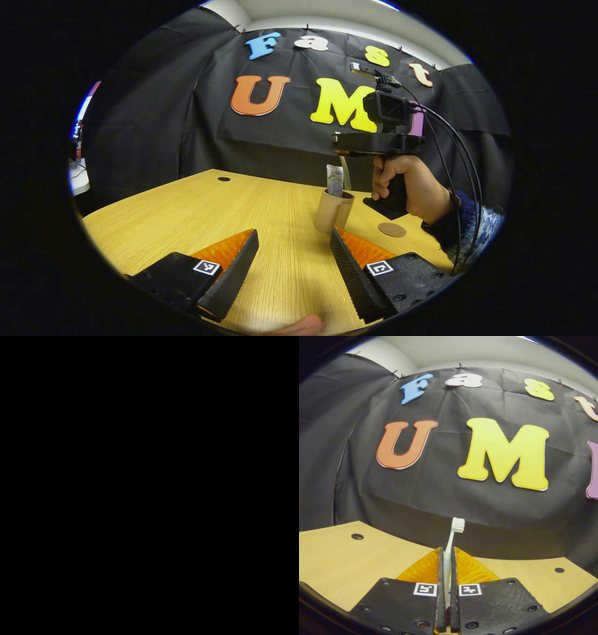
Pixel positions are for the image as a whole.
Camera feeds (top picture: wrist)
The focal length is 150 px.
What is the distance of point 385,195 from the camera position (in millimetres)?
198

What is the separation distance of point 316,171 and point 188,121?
29.85 inches

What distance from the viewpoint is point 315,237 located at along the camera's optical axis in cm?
27.4

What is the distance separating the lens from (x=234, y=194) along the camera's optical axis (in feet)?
1.354

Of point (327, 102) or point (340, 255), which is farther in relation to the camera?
point (327, 102)

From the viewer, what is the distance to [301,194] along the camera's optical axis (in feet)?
1.784

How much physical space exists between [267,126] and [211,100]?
37.5 centimetres

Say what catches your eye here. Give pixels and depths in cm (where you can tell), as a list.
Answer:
- wooden table (196, 209): 26.7 cm
- white shelf (77, 170)
- matt wood-grain desktop (261, 209): 35.3 cm

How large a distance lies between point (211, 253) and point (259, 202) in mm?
323

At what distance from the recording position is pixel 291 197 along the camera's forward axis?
495mm

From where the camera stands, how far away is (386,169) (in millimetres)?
182

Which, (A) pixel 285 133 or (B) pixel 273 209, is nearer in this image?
(B) pixel 273 209

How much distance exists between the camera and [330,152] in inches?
27.27

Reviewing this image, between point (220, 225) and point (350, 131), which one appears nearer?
point (220, 225)

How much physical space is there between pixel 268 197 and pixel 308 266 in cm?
30.1

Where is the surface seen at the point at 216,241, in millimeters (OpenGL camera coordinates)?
(-133, -130, -194)

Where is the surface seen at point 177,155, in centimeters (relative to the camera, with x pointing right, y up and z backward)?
(-64.3, 10.2, -60.5)

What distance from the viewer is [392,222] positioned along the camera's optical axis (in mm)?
365
